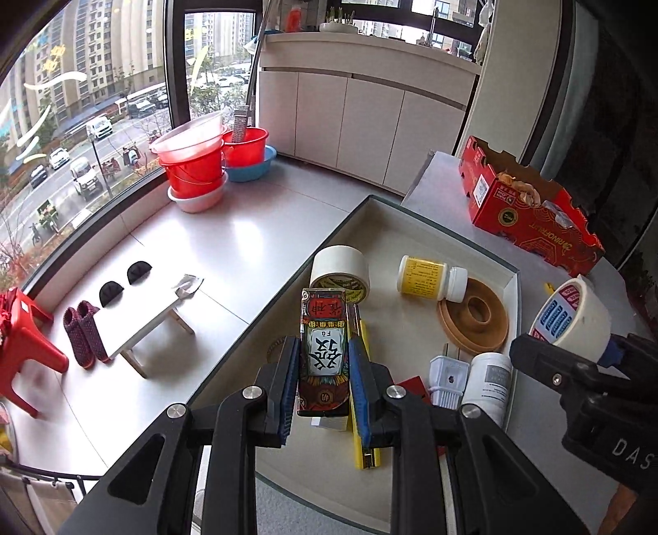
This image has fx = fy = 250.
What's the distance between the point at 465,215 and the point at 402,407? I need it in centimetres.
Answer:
38 cm
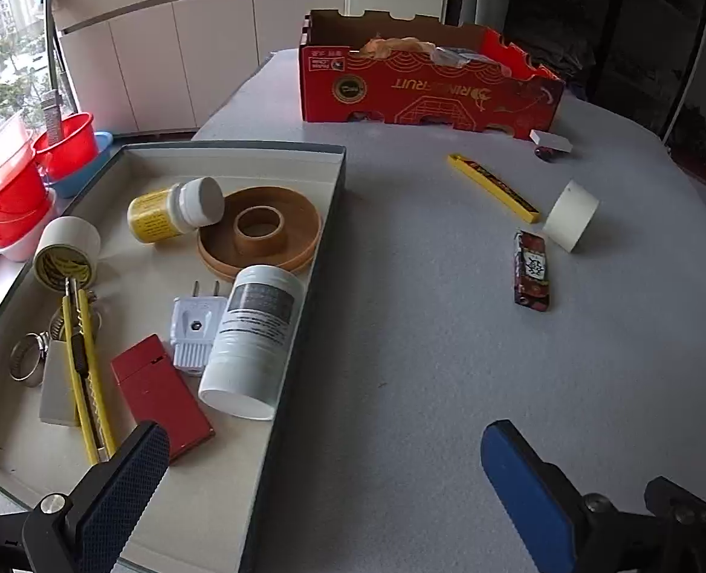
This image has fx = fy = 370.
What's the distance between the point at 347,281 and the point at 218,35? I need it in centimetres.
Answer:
119 cm
